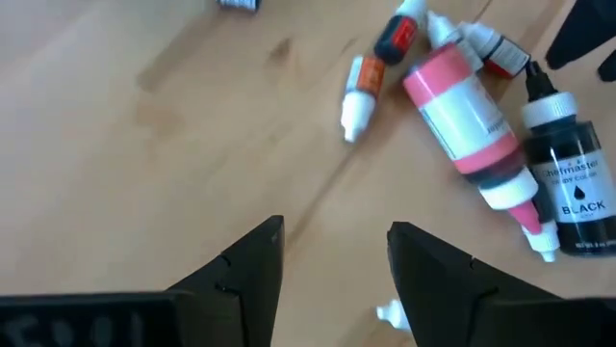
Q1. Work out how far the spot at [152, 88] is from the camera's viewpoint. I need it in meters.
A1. approximately 0.167 meters

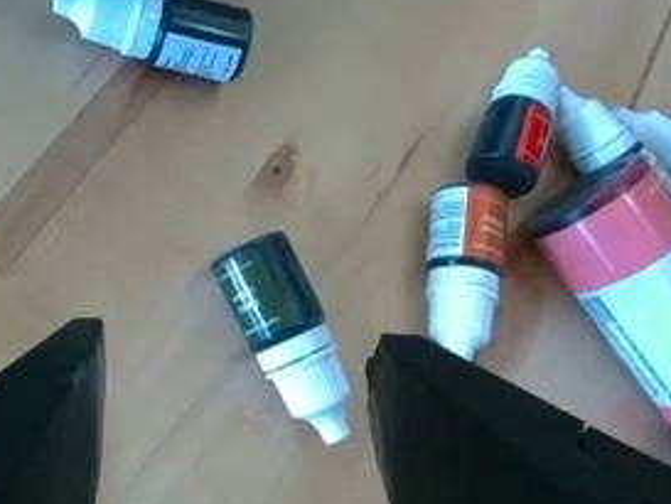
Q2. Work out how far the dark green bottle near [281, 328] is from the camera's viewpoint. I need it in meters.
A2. approximately 0.179 meters

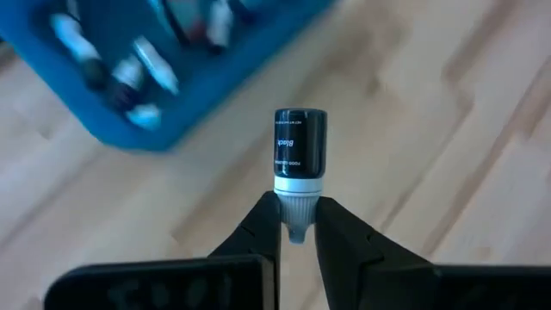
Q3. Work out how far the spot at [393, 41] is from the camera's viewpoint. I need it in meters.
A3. approximately 0.257 meters

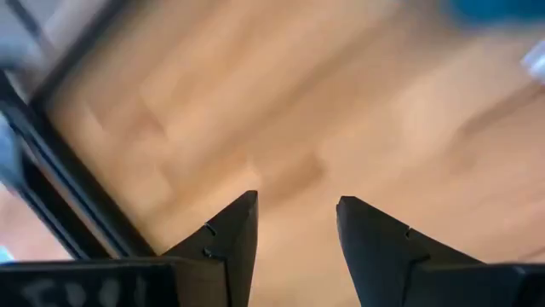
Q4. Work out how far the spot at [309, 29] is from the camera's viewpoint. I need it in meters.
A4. approximately 0.210 meters

